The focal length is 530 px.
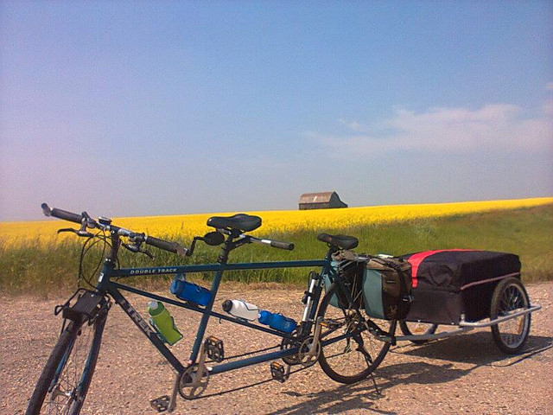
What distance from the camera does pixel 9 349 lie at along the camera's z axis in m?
5.36

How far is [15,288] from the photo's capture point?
335 inches

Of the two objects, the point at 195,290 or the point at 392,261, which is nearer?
the point at 195,290

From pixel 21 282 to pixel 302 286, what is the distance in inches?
188

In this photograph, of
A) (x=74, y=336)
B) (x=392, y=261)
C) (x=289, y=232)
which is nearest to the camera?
(x=74, y=336)

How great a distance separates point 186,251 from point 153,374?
1.92 m

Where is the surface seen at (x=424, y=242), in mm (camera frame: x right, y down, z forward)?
(4270, 1008, 15312)

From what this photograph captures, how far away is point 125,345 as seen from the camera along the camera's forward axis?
5.55 m

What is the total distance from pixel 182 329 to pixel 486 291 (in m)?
3.40

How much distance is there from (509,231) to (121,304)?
717 inches

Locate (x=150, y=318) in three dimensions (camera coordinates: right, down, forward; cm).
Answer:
(-84, 74, 354)

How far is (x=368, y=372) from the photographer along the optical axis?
15.9ft

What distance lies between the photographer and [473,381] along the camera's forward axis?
4625 mm

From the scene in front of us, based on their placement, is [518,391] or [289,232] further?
[289,232]

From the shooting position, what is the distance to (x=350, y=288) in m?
4.98

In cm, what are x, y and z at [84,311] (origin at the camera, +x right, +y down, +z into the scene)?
(-113, 61, 313)

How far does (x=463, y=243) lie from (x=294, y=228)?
516 centimetres

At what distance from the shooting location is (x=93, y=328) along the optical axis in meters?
3.28

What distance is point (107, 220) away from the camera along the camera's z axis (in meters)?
3.21

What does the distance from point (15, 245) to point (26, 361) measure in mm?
5900

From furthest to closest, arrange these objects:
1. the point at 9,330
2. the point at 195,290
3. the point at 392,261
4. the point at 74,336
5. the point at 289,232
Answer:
the point at 289,232 > the point at 9,330 > the point at 392,261 > the point at 195,290 > the point at 74,336

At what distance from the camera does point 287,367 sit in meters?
4.35

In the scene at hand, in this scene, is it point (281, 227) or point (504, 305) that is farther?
point (281, 227)
